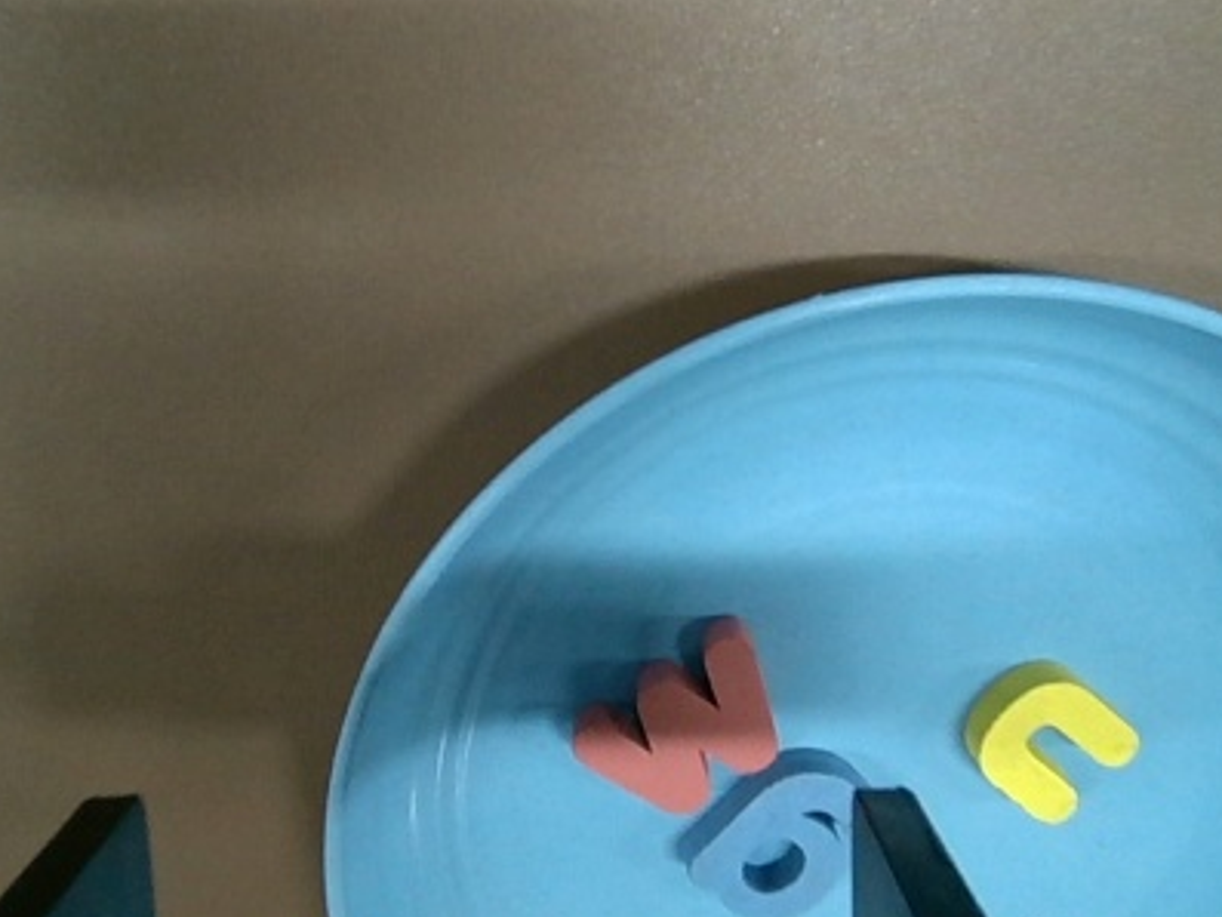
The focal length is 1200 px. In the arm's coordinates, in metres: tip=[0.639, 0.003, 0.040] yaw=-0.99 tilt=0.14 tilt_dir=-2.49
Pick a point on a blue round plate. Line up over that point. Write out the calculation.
Blue round plate: at (940, 484)
Where the gripper would land: (512, 680)
Gap right in the picture ≈ 0.070 m
Gap up in the picture ≈ 0.032 m
Picture right, in the arm's axes = (cos(yaw), sin(yaw)) = (cos(-0.99), sin(-0.99)) = (0.549, -0.836)
Picture up, in the arm's axes = (-sin(yaw), cos(yaw)) = (0.836, 0.549)
Move = gap right × picture right + gap up × picture up = 0.070 × (0.549, -0.836) + 0.032 × (0.836, 0.549) = (0.065, -0.041) m
New position = tip + move = (0.639, 0.003) + (0.065, -0.041) = (0.704, -0.038) m
Length of the move = √(0.065² + (-0.041)²) = 0.077 m
Lined up before the move (within 0.02 m)? 0.077 ≥ 0.02, so no
